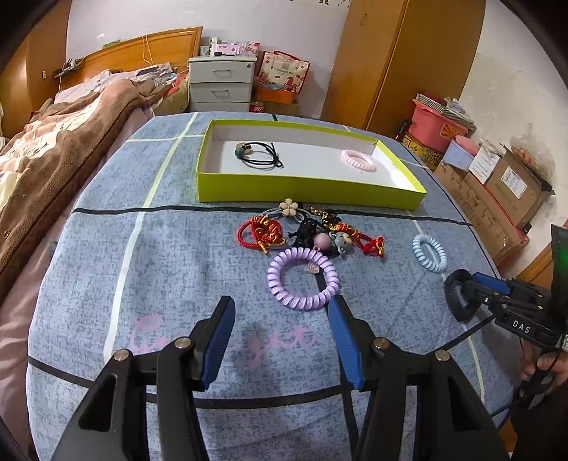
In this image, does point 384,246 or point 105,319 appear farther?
point 384,246

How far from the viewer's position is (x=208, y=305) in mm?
140

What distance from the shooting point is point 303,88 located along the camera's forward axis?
1449 millimetres

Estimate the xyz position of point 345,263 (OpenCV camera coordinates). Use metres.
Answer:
(0.056, 0.017, 0.180)

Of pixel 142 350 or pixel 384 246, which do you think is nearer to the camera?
pixel 142 350

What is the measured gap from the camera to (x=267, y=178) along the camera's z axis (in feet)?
0.62

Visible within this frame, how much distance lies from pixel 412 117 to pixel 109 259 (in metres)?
1.34

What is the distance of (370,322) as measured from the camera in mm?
146

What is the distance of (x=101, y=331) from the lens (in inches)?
4.14

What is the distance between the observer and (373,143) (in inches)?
12.88

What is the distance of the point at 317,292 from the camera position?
16.0 centimetres

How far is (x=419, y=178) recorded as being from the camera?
334 millimetres

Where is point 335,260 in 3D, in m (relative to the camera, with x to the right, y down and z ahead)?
(0.046, 0.014, 0.180)

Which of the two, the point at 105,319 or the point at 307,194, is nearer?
the point at 105,319

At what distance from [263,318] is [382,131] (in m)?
1.22

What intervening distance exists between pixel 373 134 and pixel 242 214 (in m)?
0.40

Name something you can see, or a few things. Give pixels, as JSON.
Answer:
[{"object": "purple coil tie", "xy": [303, 279]}]

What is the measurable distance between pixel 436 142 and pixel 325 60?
1120 mm
